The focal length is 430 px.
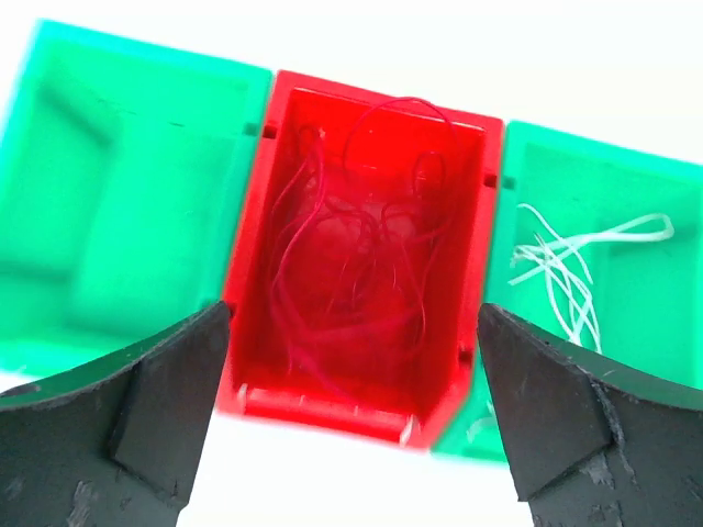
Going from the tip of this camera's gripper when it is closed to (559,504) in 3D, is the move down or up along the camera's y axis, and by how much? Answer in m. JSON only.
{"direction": "down", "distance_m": 0.034}

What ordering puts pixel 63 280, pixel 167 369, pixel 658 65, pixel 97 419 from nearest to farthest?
pixel 97 419
pixel 167 369
pixel 63 280
pixel 658 65

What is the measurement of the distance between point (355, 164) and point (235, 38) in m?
0.13

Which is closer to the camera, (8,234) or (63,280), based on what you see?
(8,234)

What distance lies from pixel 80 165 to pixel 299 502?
239 millimetres

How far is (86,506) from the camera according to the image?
0.243 ft

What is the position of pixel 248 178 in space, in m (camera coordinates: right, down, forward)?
(-0.052, -0.042, 0.206)

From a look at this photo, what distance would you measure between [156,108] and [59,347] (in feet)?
0.48

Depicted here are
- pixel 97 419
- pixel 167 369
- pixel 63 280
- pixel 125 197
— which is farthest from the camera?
pixel 125 197

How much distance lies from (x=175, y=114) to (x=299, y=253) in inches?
4.51

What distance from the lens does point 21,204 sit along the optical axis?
0.694ft

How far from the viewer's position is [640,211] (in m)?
0.25

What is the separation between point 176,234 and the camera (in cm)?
27.4

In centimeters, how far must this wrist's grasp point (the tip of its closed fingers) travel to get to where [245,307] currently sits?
7.5

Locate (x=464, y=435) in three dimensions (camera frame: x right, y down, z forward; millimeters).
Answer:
(56, 87, 221)

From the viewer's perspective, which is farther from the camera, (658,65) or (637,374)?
(658,65)

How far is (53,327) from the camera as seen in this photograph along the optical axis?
0.25 meters

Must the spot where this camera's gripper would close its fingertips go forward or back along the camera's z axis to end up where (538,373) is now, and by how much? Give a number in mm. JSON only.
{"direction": "back", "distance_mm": 49}

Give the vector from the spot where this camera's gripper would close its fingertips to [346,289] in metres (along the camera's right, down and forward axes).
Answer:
(-0.005, -0.002, 0.127)

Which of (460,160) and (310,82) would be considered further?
(460,160)

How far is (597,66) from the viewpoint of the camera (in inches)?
12.65

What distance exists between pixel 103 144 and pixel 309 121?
0.14 metres

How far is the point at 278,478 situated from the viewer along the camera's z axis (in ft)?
0.85

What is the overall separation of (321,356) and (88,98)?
200 millimetres

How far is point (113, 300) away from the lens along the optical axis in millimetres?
265

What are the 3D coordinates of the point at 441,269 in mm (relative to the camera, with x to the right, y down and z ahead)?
(48, 2, 246)

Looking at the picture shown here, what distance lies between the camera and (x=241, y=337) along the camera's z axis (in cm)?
20.6
